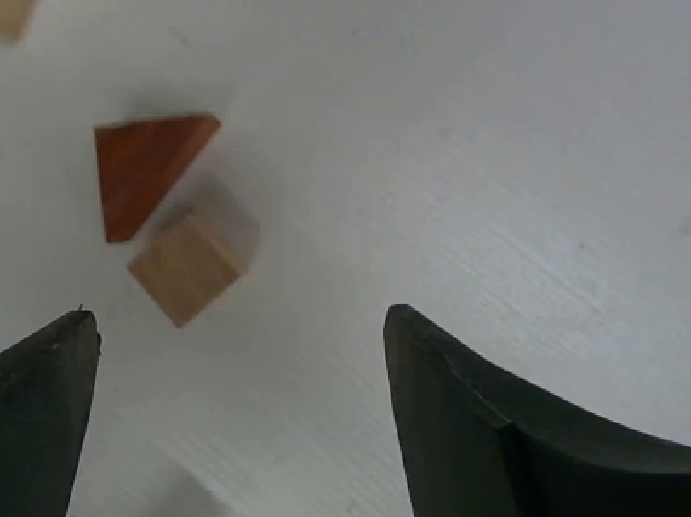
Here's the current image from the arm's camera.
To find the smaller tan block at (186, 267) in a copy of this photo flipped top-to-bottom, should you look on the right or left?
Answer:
Left.
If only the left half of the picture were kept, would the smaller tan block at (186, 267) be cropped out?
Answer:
No.
